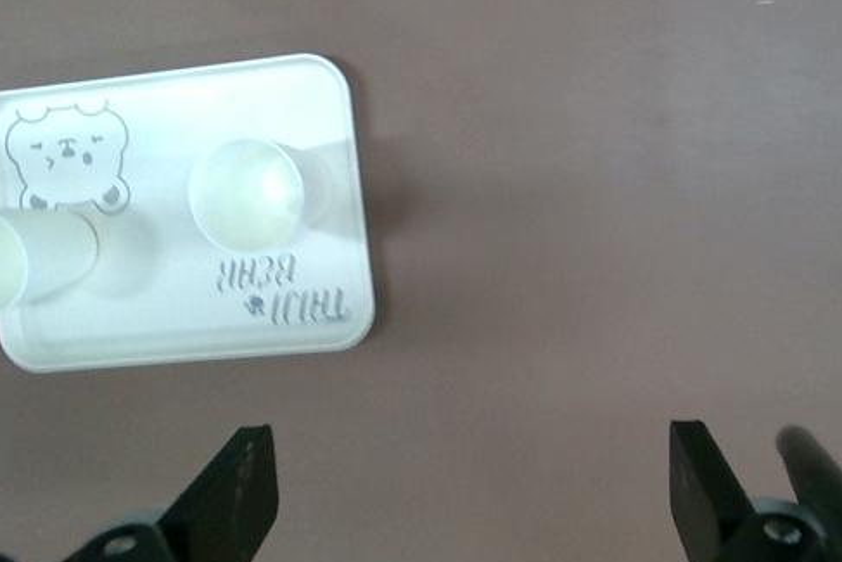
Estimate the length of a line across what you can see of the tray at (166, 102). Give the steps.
True span: about 22.6 cm
Edges: (143, 75), (172, 362)
Span in the image = sqrt((172 - 143)^2 + (362 - 75)^2) = 288 px
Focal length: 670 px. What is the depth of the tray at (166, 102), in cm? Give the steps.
Depth = focal length * true span / span in the image = 670 * 22.6 / 288 = 52.6 cm
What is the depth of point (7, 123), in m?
0.526
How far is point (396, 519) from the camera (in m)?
0.515
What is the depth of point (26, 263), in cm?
44.7
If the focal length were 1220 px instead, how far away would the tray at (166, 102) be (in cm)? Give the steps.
Depth = focal length * true span / span in the image = 1220 * 22.6 / 288 = 95.7 cm
